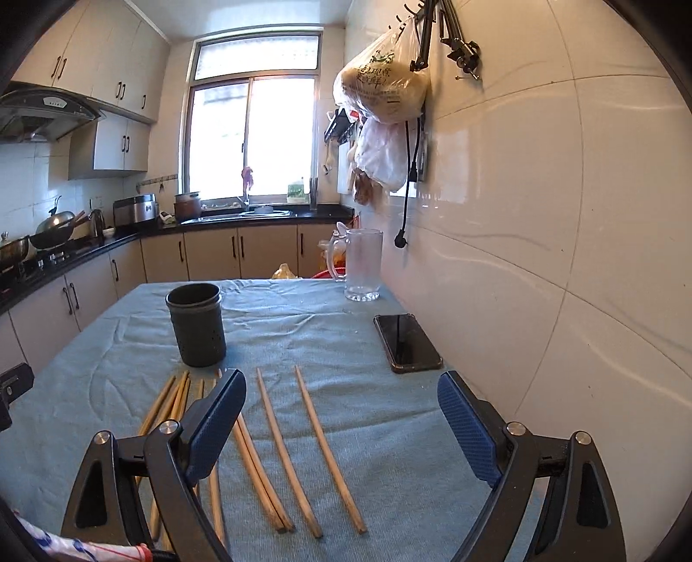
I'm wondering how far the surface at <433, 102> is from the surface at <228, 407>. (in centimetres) 74.9 centimetres
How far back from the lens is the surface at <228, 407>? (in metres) 0.089 metres
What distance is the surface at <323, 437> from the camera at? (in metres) 0.243 metres
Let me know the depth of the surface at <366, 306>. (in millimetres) 557 millimetres
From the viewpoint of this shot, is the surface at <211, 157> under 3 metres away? Yes
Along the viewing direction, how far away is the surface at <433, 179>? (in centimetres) 59.2 centimetres
